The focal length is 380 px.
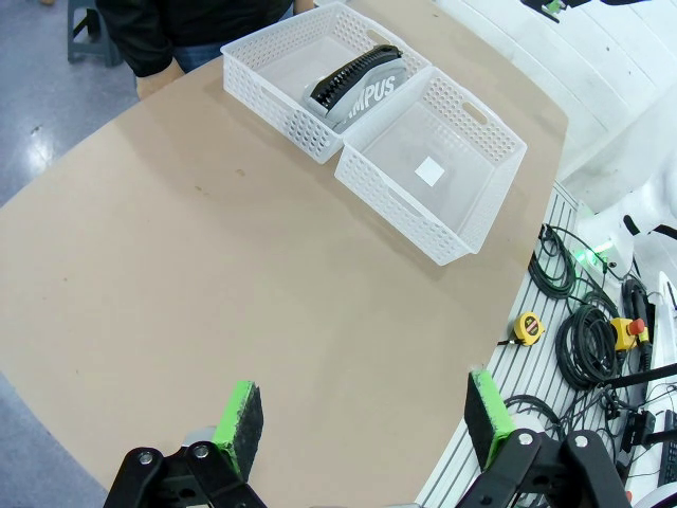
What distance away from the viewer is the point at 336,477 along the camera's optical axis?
1.185 ft

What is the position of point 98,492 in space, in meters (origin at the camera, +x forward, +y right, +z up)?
(0.875, -0.757, -0.742)

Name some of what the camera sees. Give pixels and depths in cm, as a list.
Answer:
- yellow tape measure (526, 326): 66.9 cm

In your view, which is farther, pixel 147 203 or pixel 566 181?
pixel 566 181

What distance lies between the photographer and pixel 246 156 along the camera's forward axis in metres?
0.476

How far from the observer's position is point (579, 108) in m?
1.543

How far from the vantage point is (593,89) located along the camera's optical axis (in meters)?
1.422

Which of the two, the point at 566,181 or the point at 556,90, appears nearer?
the point at 556,90

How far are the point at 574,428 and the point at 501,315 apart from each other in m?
0.410

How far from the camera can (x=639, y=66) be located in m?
1.172

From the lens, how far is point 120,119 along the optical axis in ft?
1.424

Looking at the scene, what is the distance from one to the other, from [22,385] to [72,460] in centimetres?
94.1

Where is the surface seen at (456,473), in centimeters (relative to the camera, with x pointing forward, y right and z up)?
(54.3, 19.6, -35.6)

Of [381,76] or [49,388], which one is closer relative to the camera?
[49,388]

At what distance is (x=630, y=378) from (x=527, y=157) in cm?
51.2

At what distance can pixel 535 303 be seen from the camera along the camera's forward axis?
742 mm

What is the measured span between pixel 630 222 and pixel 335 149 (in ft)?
2.477

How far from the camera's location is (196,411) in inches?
13.53
